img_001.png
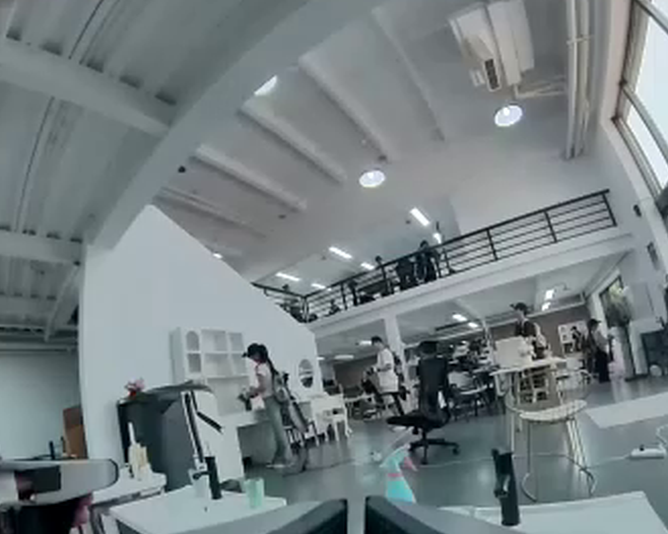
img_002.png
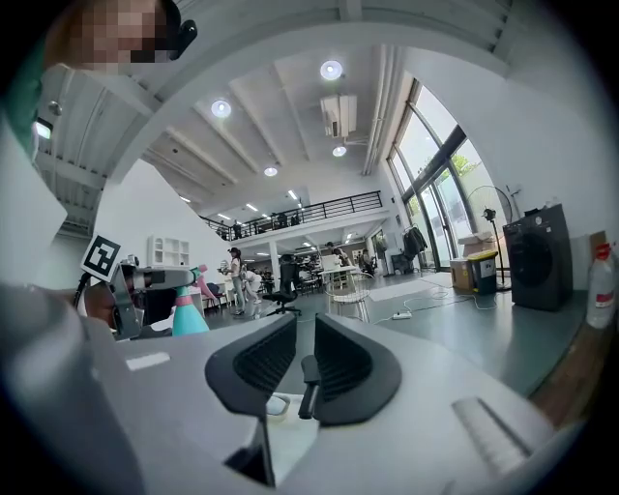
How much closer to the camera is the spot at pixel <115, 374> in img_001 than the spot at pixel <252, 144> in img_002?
2.62 m
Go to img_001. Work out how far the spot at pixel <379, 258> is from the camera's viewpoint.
about 9.00 m
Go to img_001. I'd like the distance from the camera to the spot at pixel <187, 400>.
about 2.12 m
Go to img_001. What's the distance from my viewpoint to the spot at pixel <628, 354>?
about 3.85 m
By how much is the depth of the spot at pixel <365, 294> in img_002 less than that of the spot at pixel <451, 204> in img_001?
5.13 m
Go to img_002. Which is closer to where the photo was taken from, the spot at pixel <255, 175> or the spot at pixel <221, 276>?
the spot at pixel <221, 276>
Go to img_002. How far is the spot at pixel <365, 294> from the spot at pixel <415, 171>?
about 4.10 m
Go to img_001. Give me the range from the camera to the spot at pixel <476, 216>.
about 6.15 m
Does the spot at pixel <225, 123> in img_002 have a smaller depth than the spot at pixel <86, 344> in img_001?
no
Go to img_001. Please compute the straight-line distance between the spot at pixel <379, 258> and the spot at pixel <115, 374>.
about 7.49 m
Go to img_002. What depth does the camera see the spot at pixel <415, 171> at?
about 3.40 m
